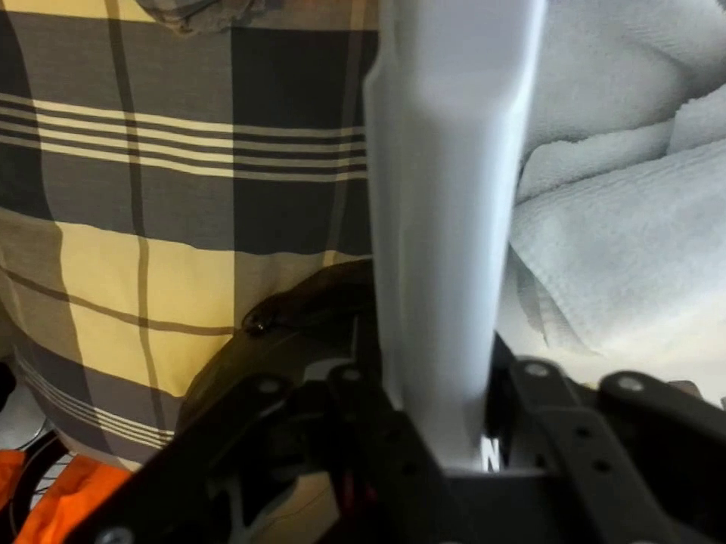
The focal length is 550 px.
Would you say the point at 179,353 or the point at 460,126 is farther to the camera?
the point at 179,353

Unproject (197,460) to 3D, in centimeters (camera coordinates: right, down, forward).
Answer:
(-2.9, 3.3, 9.5)

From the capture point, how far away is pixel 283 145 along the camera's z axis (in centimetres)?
38.3

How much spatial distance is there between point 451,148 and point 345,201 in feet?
1.00

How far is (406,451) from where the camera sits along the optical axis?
9.4 cm

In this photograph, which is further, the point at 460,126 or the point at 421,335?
the point at 421,335

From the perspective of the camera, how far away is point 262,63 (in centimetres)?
35.3

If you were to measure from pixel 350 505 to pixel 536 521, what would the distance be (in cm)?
3.0

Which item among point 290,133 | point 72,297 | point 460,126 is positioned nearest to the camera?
point 460,126

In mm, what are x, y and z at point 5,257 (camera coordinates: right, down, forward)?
(-322, -13, 478)

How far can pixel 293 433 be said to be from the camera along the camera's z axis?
0.382 feet

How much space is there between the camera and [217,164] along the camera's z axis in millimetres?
392

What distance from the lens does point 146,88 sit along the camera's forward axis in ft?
1.21

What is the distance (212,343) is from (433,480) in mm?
424

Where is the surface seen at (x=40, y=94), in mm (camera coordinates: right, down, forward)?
(-233, -128, 385)

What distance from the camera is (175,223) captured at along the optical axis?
0.42 meters

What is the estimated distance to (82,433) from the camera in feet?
1.96

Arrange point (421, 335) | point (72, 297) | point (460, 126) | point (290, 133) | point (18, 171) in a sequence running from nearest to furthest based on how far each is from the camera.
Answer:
point (460, 126)
point (421, 335)
point (290, 133)
point (18, 171)
point (72, 297)

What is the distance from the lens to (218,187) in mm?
402

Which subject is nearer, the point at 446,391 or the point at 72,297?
the point at 446,391

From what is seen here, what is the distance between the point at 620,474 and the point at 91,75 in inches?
15.67

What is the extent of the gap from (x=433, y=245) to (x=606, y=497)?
0.06 m

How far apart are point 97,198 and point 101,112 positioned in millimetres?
70
